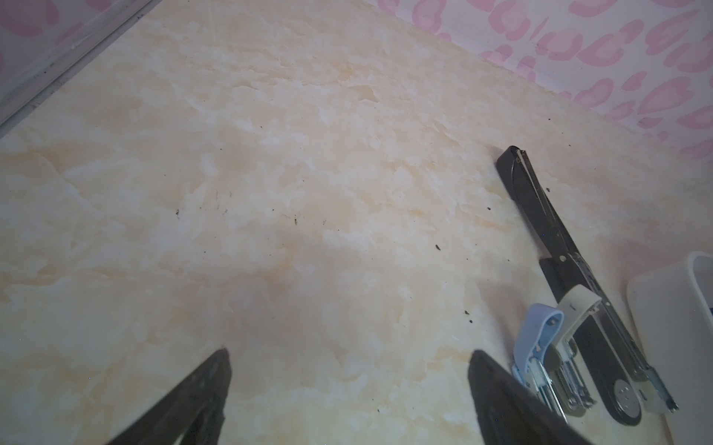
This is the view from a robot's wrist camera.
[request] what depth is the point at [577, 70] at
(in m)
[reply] It's 0.487 metres away.
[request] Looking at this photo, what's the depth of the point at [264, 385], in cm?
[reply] 17.2 centimetres, roughly.
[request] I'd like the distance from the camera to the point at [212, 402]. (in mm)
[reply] It's roughly 82 millimetres from the lens.
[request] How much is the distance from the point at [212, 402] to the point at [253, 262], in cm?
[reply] Close to 12.9 centimetres.
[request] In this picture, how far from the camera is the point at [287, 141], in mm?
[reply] Maybe 264 millimetres.
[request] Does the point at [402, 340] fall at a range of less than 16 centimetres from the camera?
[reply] no
